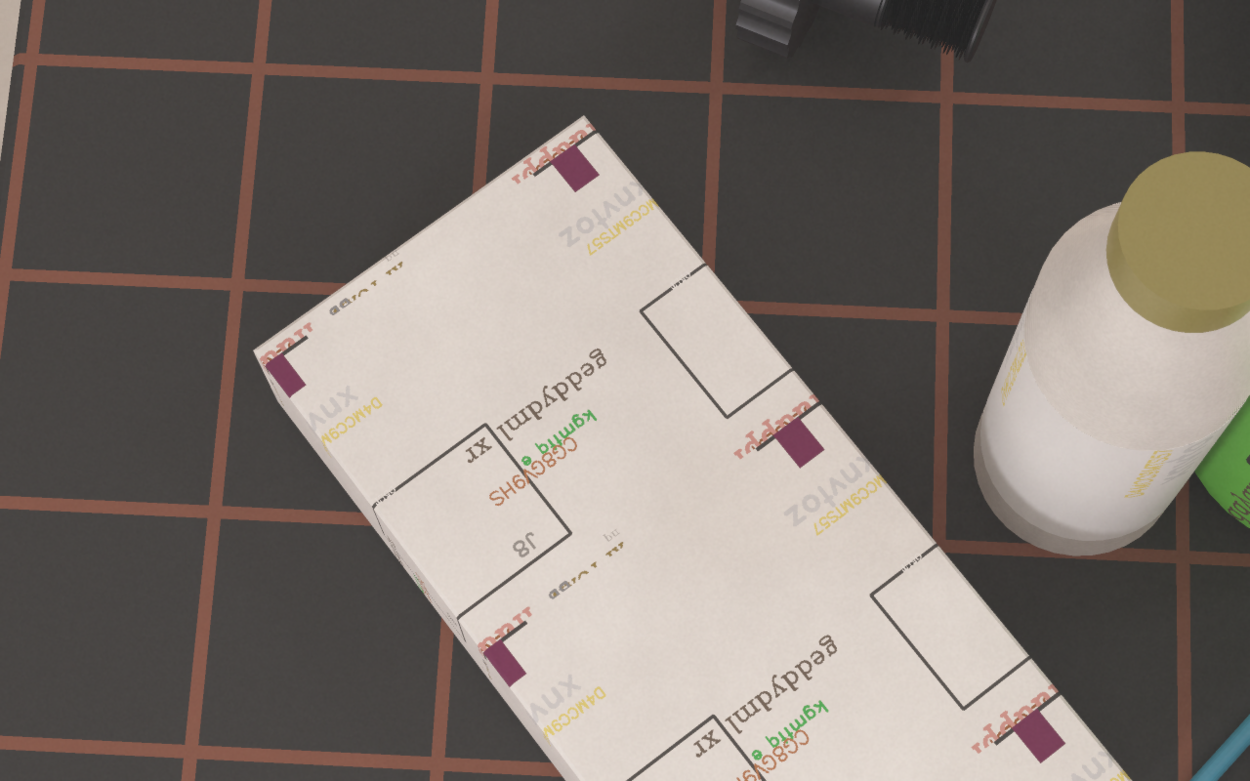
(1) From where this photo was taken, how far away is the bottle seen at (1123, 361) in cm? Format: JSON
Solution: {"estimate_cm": 49.2}
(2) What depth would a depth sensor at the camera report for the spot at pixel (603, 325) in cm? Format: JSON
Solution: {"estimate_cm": 58.0}
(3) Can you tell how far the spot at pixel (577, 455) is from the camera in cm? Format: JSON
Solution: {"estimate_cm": 57.2}
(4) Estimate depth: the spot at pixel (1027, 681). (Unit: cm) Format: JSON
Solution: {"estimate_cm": 55.6}
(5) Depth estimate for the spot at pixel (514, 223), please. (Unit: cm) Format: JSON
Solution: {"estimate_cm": 58.7}
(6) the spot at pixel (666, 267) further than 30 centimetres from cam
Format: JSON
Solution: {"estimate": true}
